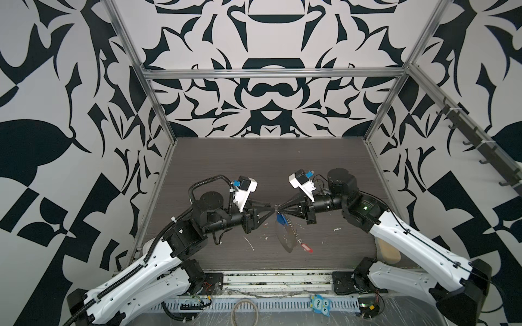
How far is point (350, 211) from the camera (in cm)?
53.0
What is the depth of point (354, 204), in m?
0.559
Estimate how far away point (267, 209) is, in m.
0.589
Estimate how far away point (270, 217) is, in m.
0.602
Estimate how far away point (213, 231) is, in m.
0.539
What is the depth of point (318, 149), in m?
1.218
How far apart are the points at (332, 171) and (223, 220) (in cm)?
31.7
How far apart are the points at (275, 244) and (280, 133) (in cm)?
65.9
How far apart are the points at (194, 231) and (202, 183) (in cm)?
17.4
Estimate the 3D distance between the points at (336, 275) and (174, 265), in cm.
59.4
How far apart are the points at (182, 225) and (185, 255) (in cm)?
7.1
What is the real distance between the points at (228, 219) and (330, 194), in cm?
28.7
